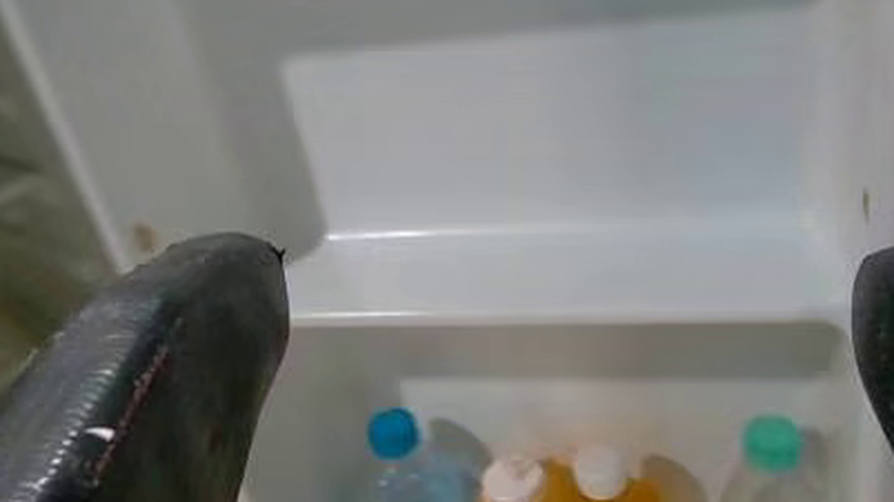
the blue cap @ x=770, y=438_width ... 3.1 centimeters.
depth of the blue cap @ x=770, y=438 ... 49.1 centimeters.
